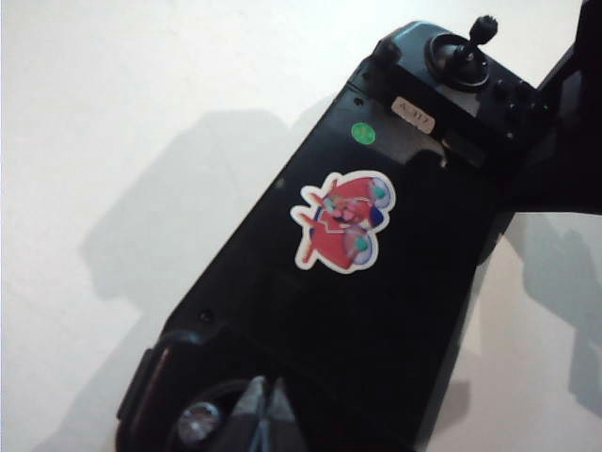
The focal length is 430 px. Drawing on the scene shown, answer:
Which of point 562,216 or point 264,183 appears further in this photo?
point 562,216

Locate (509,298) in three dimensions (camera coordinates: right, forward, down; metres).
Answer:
(0.091, 0.194, 0.033)

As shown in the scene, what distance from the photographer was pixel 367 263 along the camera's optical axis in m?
0.14

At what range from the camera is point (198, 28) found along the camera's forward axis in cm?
18.7

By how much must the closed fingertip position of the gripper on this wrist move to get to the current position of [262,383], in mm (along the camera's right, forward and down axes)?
(-1, 4, -2)

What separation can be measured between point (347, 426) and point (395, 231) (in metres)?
0.07

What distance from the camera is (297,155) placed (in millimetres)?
153

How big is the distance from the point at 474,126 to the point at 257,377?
0.433 feet

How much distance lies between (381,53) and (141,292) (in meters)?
0.13

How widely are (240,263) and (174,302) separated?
0.102ft

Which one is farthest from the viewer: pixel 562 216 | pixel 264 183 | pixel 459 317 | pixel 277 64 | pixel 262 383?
pixel 562 216

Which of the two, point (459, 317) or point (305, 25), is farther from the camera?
point (305, 25)

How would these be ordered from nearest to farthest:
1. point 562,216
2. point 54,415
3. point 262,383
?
point 262,383 < point 54,415 < point 562,216

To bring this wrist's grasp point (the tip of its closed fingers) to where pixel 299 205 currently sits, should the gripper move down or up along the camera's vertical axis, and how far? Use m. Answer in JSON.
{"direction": "up", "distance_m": 0.045}

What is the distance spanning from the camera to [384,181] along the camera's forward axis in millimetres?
158

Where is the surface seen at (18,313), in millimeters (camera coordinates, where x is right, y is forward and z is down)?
(-86, 126, 25)

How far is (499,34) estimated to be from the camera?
267mm

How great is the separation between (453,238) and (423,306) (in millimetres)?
31

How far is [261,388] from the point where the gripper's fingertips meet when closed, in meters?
0.002

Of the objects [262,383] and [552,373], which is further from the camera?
[552,373]

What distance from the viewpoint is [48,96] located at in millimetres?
152

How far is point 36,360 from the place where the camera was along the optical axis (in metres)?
0.12

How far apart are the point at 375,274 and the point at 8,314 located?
4.38 inches

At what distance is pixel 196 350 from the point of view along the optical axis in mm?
107

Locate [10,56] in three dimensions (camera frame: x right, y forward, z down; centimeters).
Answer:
(-10.7, 15.2, -6.1)

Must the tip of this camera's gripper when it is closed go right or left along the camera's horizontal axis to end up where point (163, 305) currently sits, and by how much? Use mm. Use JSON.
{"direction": "left", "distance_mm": 39}

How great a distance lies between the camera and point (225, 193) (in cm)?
16.3
